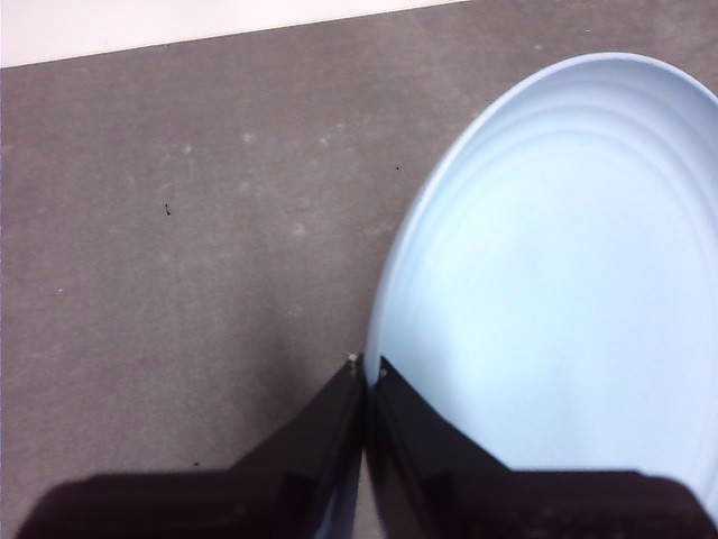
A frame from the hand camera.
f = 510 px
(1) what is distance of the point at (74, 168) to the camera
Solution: Around 52.6 centimetres.
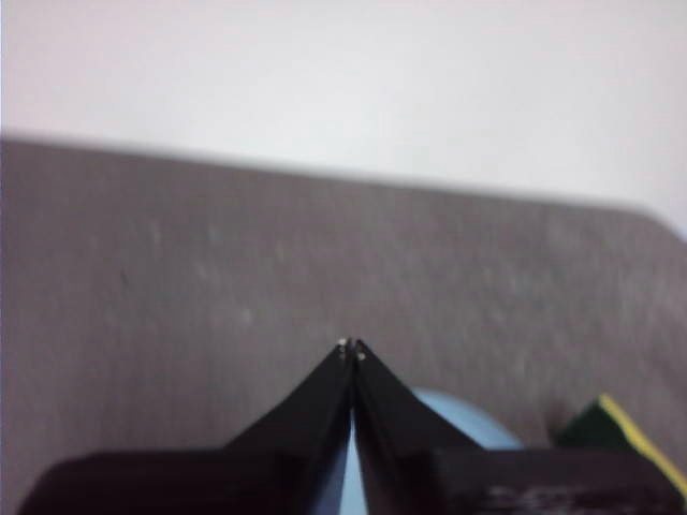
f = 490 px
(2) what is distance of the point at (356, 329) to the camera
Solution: Around 53.3 centimetres.
